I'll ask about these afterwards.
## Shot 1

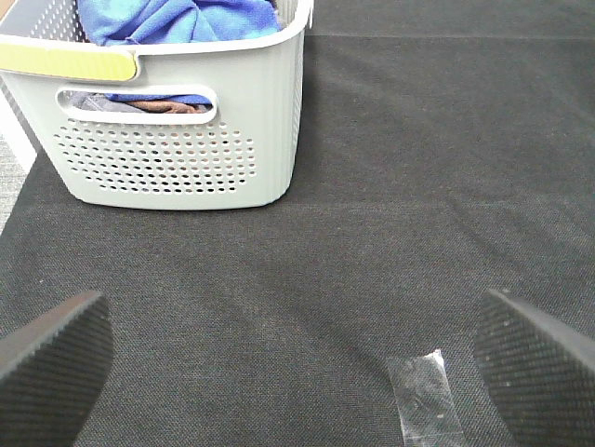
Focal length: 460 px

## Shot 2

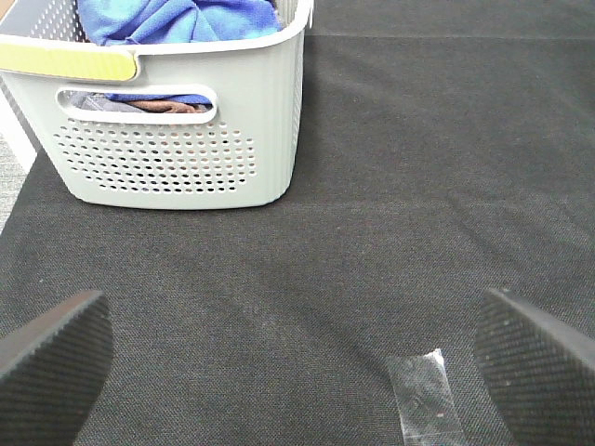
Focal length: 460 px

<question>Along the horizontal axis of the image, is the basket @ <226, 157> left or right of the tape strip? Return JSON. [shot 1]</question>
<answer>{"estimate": "left"}</answer>
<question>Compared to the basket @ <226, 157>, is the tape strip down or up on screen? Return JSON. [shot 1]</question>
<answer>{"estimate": "down"}</answer>
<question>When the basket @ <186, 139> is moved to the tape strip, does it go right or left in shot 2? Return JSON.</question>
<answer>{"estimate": "right"}</answer>
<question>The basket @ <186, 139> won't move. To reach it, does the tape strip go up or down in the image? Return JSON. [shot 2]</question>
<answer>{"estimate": "up"}</answer>
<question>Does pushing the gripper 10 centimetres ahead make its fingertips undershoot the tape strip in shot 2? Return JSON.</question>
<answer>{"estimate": true}</answer>
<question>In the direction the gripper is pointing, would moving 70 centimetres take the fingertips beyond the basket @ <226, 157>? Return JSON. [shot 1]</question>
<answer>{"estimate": true}</answer>
